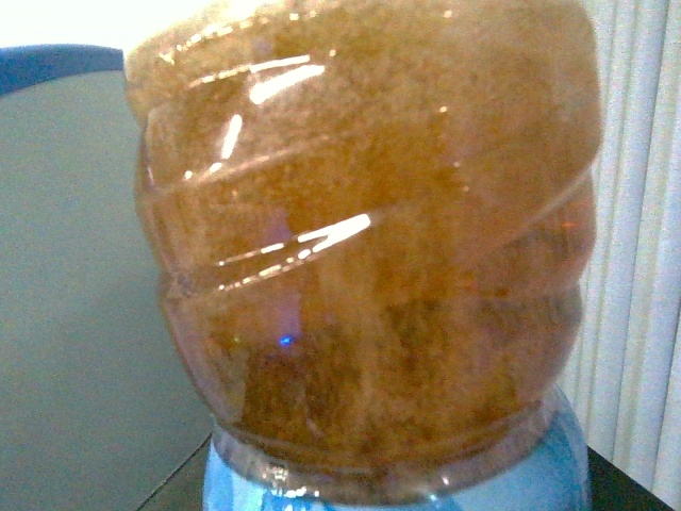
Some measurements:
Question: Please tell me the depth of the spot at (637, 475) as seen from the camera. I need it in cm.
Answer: 39.9 centimetres.

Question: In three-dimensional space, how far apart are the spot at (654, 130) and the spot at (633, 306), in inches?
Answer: 5.8 inches.

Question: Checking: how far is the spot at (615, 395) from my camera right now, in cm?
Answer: 40.7 centimetres.

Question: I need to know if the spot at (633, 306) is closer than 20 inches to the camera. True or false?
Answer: True.

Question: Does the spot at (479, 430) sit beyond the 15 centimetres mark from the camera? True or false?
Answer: False.

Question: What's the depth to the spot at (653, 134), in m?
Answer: 0.322 metres.

